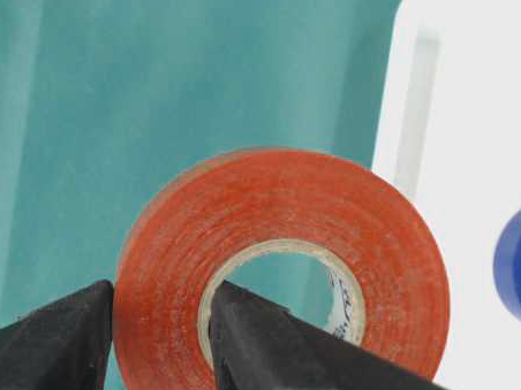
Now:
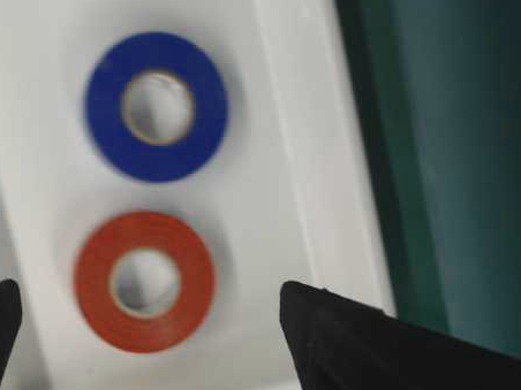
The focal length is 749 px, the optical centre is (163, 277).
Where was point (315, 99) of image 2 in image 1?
out of view
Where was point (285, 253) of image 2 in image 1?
out of view
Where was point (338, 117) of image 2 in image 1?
out of view
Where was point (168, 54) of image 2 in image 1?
out of view
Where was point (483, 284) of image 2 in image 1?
out of view
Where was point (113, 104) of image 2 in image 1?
out of view
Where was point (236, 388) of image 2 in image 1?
out of view
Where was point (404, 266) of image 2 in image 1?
out of view
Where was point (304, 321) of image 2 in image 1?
on the gripper
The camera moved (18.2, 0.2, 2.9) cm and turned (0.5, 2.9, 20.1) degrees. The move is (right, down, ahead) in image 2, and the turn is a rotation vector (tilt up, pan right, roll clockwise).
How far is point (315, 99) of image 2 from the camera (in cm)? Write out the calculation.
Match in image 1: out of view, so can't triangulate
Estimated depth: about 40.0 cm
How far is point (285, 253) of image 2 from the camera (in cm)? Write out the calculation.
Match in image 1: out of view, so can't triangulate
Estimated depth: about 41.1 cm
